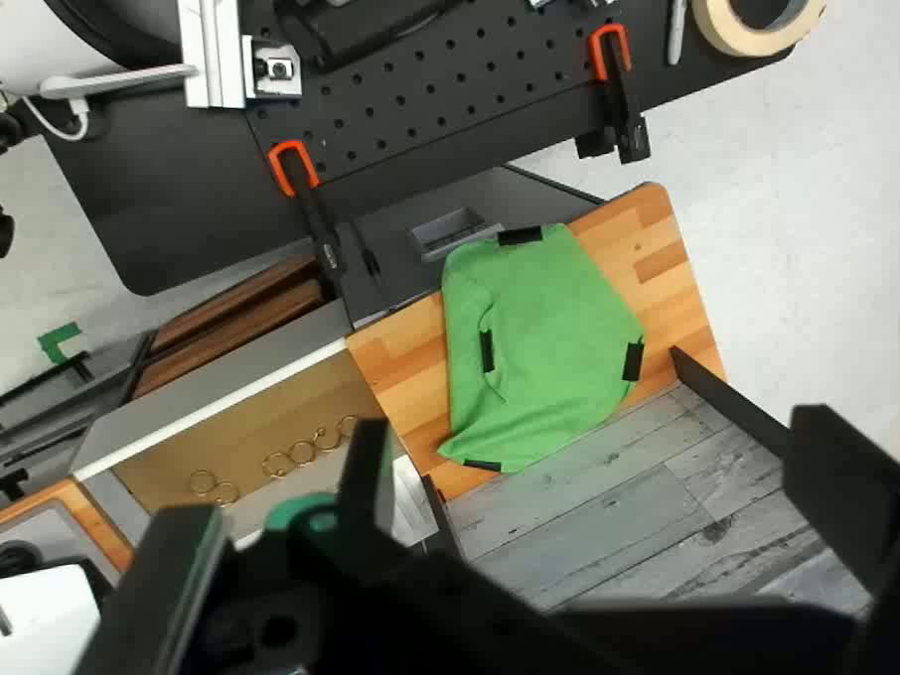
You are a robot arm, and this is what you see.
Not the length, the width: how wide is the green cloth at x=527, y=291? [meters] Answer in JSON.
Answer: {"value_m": 0.215}
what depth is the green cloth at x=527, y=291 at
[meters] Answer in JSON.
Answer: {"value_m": 0.807}
